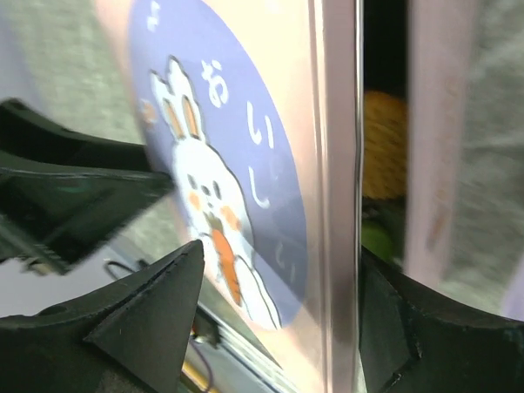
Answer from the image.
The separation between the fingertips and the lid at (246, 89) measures 7 centimeters.
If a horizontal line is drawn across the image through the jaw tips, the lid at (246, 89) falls above it.
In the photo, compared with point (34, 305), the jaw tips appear higher.
